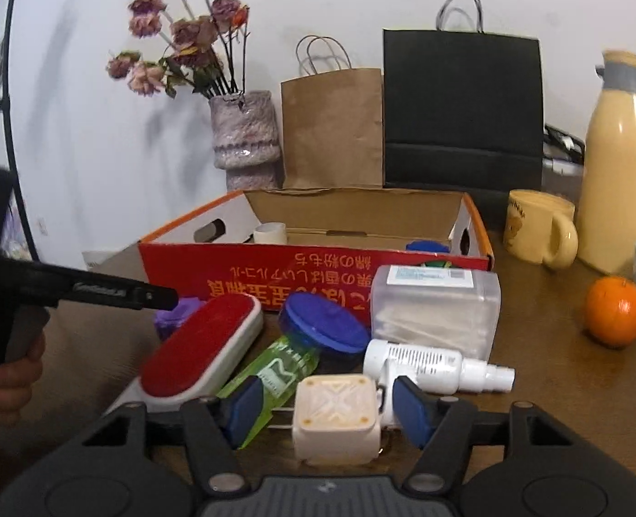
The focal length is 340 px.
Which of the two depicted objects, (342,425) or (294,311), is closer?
(342,425)

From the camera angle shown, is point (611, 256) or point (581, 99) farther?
point (581, 99)

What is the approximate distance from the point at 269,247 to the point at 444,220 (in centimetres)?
27.0

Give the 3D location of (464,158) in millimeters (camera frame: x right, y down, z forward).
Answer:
(220, -159, 473)

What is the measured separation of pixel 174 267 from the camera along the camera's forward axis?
0.309m

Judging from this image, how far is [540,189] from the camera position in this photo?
0.437 meters

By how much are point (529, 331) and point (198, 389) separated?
0.262 m

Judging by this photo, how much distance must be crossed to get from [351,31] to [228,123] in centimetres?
29.4

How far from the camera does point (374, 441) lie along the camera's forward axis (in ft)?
0.475

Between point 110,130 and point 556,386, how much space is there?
1.160m

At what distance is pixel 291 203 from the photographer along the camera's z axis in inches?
19.53

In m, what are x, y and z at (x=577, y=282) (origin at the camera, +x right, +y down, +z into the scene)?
(0.307, 0.018, 0.317)

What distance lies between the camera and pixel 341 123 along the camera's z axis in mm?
567

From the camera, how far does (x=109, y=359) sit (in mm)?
252

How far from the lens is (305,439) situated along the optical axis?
0.146 metres

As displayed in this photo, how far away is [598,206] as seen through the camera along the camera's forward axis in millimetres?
327

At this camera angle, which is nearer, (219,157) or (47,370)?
(47,370)

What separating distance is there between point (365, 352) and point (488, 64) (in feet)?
1.517

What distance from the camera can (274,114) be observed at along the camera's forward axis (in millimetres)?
670

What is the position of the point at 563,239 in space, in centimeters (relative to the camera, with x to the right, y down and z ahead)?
(27.3, -3.0, 30.8)

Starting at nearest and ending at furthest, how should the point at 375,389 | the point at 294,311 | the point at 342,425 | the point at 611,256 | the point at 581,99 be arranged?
the point at 342,425 < the point at 375,389 < the point at 294,311 < the point at 611,256 < the point at 581,99

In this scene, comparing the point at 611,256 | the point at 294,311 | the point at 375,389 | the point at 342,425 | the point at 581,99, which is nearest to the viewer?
the point at 342,425

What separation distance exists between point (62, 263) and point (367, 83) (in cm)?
148.5
